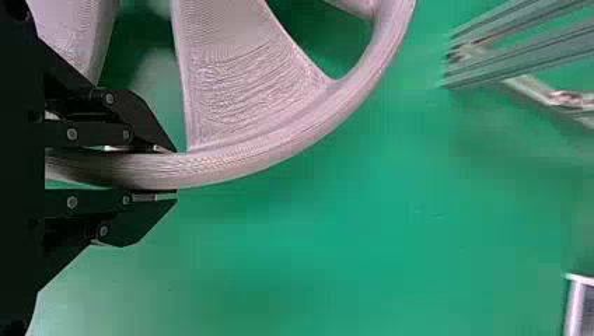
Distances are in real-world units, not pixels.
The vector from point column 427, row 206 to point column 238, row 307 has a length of 7.7 in.
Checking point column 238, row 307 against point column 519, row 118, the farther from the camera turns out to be point column 519, row 118.
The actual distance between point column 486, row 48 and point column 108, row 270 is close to 14.5 in.
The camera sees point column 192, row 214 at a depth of 8.2 in.
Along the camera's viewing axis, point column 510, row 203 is 13.6 in out.
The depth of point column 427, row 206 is 11.5 in.
